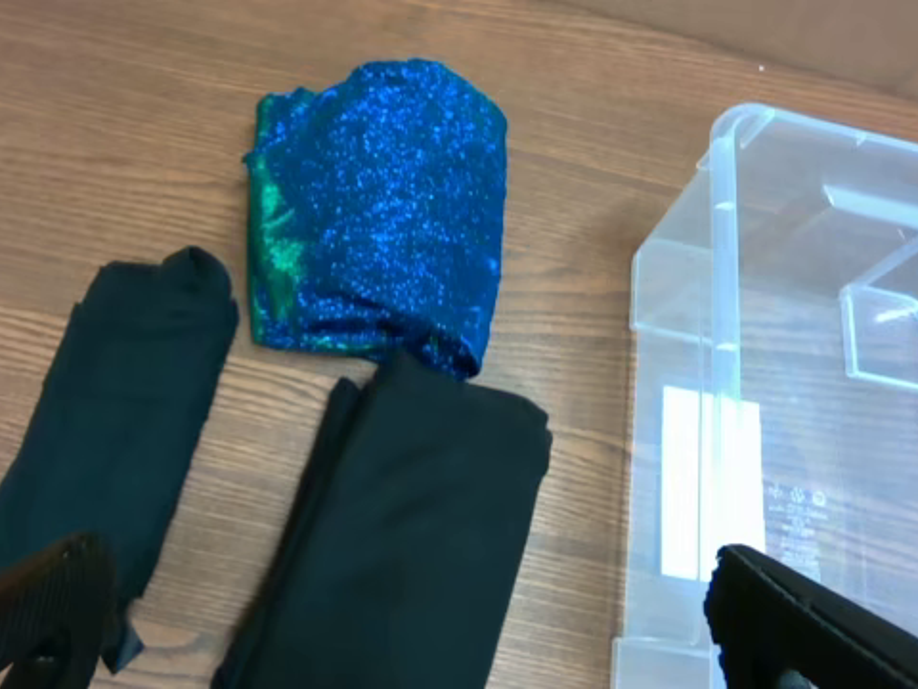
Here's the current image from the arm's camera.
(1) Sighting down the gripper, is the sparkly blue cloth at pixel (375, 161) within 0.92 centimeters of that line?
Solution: no
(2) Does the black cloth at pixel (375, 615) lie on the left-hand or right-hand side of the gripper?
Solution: left
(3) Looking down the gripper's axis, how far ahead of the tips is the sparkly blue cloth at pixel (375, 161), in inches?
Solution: 12.5 inches
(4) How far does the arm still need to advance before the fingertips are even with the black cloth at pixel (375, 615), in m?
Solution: 0.152 meters
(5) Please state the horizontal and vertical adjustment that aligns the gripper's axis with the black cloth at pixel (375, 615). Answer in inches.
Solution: left 0.7 inches and down 7.5 inches
